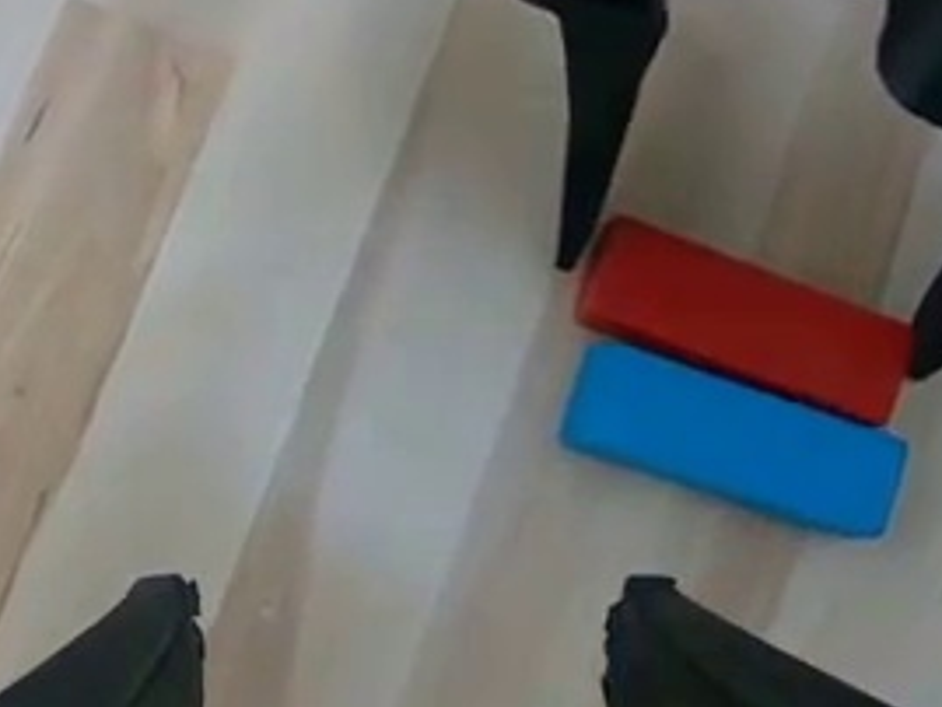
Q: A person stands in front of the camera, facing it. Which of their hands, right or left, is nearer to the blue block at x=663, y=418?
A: left
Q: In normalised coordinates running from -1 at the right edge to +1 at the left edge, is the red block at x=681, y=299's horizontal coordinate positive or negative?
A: negative
